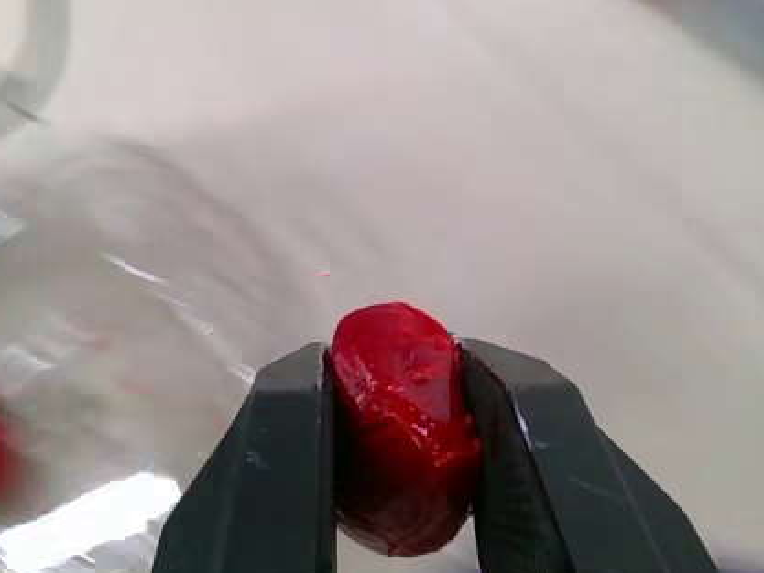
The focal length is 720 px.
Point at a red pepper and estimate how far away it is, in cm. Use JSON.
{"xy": [409, 447], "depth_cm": 8.0}
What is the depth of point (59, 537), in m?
0.259
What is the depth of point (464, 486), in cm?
8.0
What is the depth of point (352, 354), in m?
0.091
